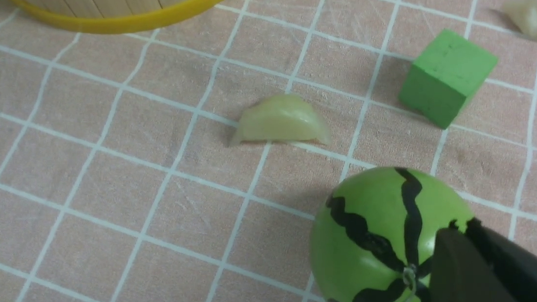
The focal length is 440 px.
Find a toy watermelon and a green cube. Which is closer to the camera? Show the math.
Toy watermelon: at (385, 212), depth: about 17.7 cm
Green cube: at (452, 67), depth: about 24.1 cm
Comparison: 17.7 < 24.1
Closer: toy watermelon
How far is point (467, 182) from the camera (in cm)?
25.7
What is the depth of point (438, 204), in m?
0.180
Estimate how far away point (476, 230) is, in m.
0.104
